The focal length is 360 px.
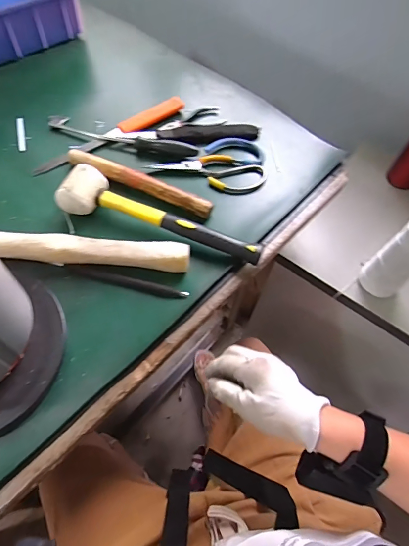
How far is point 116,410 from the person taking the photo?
1087 mm

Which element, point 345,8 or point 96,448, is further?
point 345,8

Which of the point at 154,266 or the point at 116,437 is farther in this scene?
the point at 116,437

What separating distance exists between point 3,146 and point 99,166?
178mm

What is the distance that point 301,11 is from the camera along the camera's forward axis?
113.8 centimetres

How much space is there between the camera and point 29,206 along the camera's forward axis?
20.25 inches

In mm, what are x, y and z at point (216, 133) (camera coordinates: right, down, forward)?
(19, -228, 586)

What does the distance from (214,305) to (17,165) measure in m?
0.385

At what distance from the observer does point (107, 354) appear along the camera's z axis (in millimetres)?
411

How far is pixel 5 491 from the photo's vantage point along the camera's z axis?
34.2 centimetres

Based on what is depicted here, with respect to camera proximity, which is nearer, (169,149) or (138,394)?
(169,149)

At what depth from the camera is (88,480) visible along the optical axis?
1.810 ft

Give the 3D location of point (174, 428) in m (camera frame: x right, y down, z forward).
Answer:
(-0.095, 0.498, 1.129)

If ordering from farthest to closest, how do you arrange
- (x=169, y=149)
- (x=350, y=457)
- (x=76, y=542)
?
(x=169, y=149)
(x=76, y=542)
(x=350, y=457)

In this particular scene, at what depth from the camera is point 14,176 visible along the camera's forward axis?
1.795 feet

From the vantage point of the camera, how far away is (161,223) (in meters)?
0.479

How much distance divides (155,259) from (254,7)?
3.869ft

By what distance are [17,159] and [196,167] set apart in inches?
11.20

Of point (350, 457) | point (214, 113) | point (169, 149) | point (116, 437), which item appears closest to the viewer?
point (350, 457)

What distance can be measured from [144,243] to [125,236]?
5.3 cm

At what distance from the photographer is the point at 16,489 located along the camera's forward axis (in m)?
0.345

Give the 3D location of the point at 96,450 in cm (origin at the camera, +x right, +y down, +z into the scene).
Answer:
(-18.2, 29.7, 58.8)

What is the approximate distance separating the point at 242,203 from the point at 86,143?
10.93 inches
